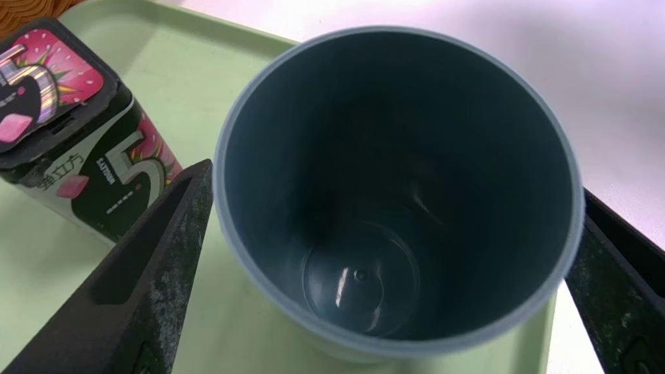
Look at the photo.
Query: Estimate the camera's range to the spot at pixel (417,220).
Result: 15 cm
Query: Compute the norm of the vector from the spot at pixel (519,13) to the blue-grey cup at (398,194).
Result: 17 cm
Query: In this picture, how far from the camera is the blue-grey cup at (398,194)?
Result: 14 cm
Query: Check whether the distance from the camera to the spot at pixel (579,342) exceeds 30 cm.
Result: nope
